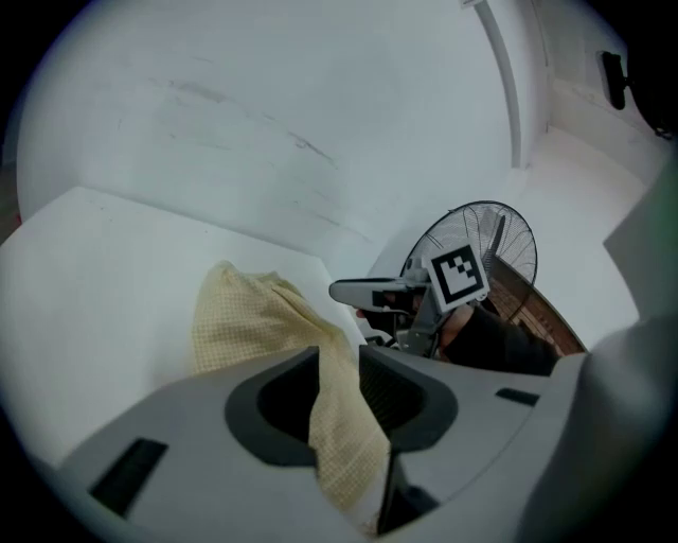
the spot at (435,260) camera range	6 in
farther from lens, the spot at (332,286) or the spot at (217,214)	the spot at (217,214)
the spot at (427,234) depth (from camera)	23 in
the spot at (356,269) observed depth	29 in
